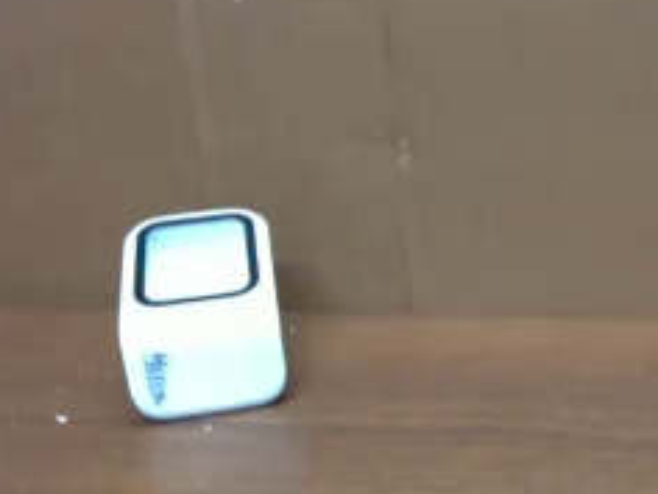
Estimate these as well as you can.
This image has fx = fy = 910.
Need depth of the spot at (472, 6) from the camera. I need it in inches.
22.6in
Need depth of the spot at (486, 202) from the camera. I need it in inches.
24.1in
Need depth of the spot at (32, 12) from the camera. I need it in inches.
26.8in
Need depth of the spot at (171, 60) from the camera. I need it in inches.
25.8in
Need depth of the spot at (441, 247) from the camera. I need it in inches.
24.9in
Need depth of the spot at (408, 428) from the camera. I need it in inches.
19.7in
What distance separates the spot at (492, 260) from the camera? I need it in inches.
24.6in
